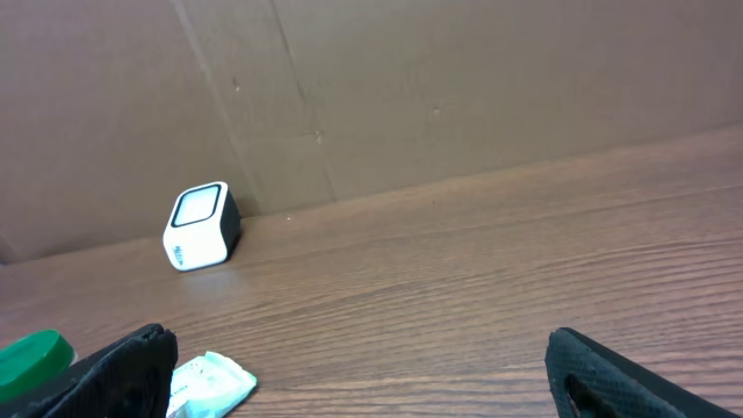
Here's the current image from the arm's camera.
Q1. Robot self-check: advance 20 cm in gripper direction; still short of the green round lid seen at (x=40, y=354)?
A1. No

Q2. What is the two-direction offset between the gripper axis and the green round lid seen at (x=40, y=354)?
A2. Left by 0.276 m and down by 0.171 m

